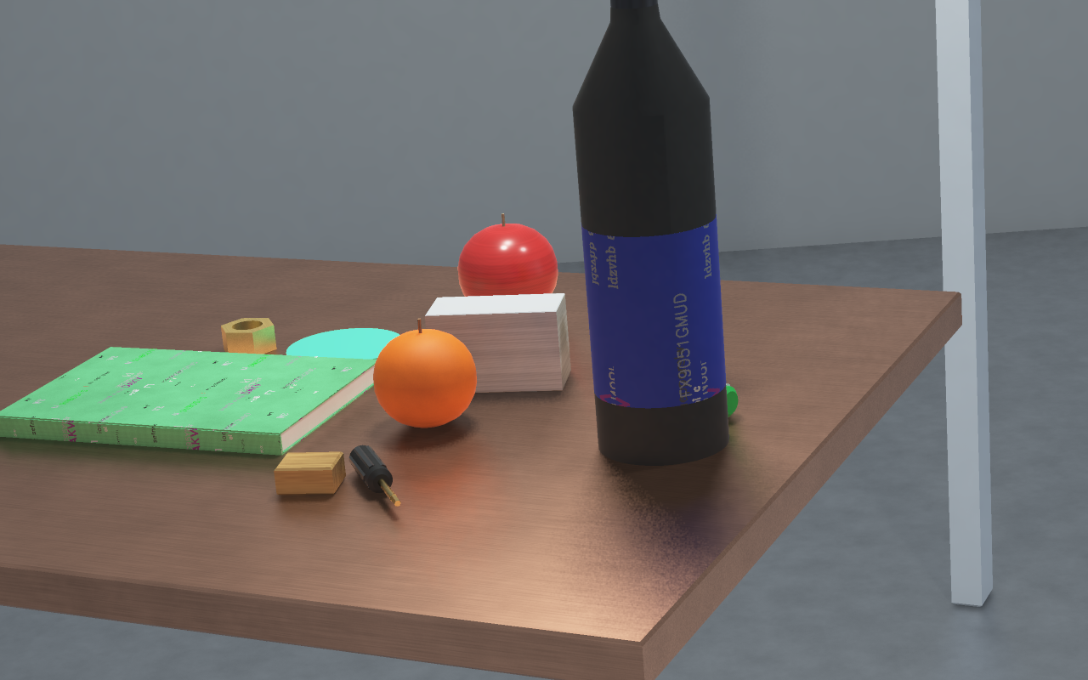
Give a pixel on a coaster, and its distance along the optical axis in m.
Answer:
[343,343], 1.765 m

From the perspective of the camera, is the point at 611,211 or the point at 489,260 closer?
the point at 611,211

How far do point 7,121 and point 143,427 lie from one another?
3.198 metres

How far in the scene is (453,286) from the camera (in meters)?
1.912

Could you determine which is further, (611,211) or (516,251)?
(516,251)

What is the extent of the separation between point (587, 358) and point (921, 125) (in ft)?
9.858

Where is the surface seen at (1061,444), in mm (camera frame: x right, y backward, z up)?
(797, -3459, -162)

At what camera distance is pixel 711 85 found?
14.959 ft

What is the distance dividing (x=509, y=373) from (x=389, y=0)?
9.834 ft

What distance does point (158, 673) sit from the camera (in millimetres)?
2933

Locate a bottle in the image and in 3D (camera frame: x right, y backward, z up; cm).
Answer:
(650, 246), at (6.8, -142.1, 5.9)

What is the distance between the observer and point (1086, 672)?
8.946ft

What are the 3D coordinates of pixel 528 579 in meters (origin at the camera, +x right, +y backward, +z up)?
(-0.009, -1.307, -0.139)

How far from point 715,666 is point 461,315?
4.286ft

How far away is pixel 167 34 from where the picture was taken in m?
4.560

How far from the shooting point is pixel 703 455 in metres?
1.471

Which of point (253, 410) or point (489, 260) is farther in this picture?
point (489, 260)

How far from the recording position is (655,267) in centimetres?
142.5

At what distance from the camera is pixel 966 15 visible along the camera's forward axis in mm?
2691
